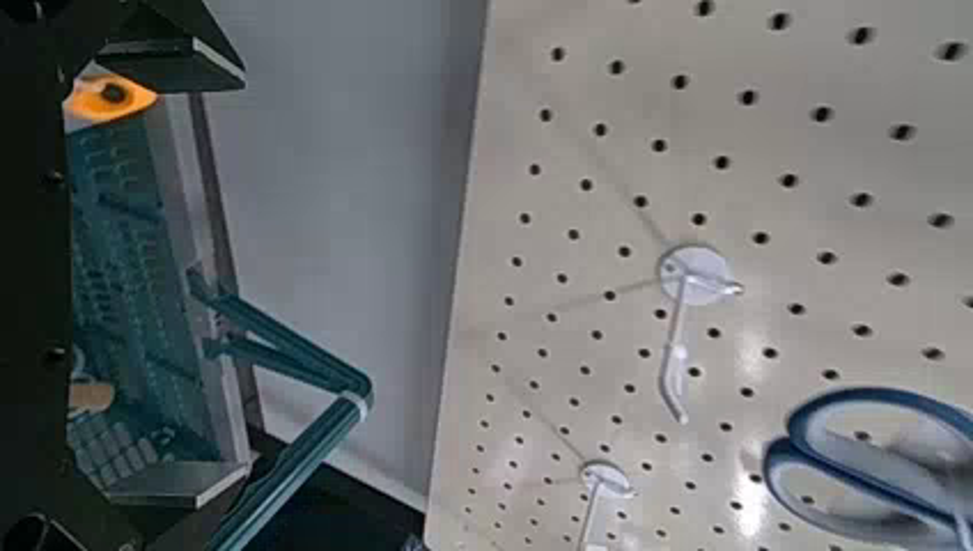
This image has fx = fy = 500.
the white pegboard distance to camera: 8 inches
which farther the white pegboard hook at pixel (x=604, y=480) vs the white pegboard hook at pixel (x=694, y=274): the white pegboard hook at pixel (x=604, y=480)
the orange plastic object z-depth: 8 inches
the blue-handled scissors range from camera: 6 inches
